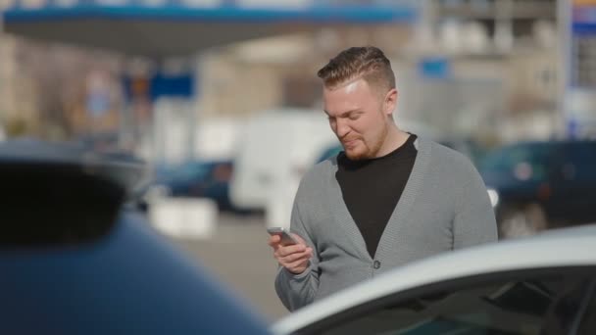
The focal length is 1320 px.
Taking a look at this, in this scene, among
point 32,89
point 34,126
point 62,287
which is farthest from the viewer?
point 32,89

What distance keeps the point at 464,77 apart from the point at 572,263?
28.4 meters

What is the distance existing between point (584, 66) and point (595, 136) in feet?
6.19

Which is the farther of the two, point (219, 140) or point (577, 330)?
point (219, 140)

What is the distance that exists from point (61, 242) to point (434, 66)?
3510 cm

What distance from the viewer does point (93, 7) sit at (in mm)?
31047

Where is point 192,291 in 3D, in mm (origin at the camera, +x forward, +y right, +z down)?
(2203, -175, 206)

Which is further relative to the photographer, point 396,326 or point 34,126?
point 34,126

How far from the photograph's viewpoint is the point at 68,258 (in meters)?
2.01

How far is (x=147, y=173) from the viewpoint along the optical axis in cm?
360

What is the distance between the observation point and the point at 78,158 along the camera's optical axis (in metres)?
2.18

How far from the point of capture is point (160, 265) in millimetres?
2195

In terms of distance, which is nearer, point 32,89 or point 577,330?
point 577,330

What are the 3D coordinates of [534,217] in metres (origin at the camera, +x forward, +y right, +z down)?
(18.28, 3.27, 0.70)

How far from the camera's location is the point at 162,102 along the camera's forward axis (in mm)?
34719

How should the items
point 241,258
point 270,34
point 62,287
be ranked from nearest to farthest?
point 62,287
point 241,258
point 270,34

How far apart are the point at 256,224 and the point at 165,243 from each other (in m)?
23.1

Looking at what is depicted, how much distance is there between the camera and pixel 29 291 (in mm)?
1965

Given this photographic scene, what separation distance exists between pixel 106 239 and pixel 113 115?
73.3m

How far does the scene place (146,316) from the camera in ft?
6.72

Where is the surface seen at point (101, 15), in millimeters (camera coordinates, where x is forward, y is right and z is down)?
(31156, -4624, -3586)

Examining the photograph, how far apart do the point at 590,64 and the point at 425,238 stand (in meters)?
24.1

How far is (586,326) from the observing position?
317 centimetres
